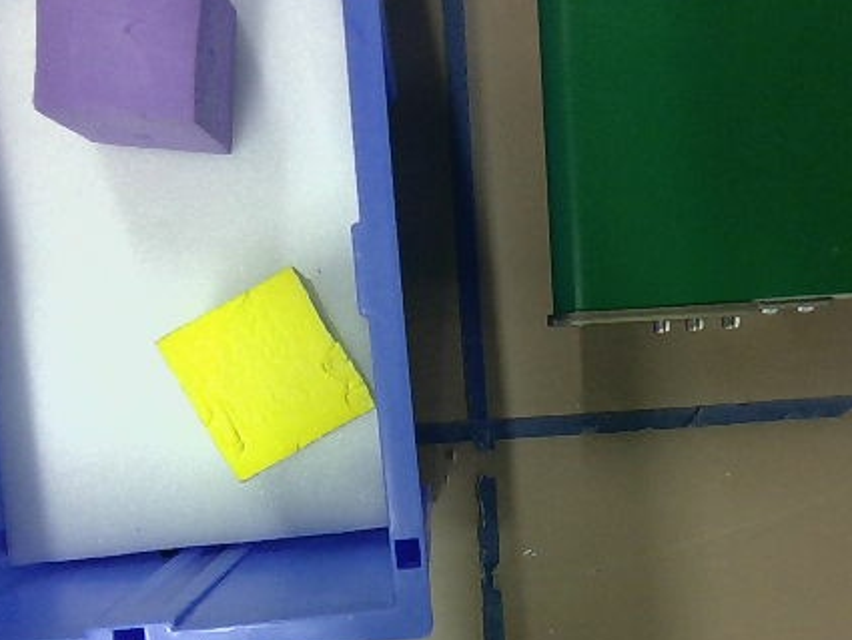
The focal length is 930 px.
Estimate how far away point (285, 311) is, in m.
0.344
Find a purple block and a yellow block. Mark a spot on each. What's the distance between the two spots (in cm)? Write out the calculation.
Purple block: at (135, 53), depth ≈ 33.2 cm
Yellow block: at (263, 374), depth ≈ 34.6 cm
Difference in the image plane ≈ 12.1 cm
Depth difference = 34.6 − 33.2 = 1.4 cm
Straight-line distance = √(difference in the image plane² + depth difference²) = √(12.1² + 1.4²) = 12.2 cm
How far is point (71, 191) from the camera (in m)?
0.394
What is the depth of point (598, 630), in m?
0.457
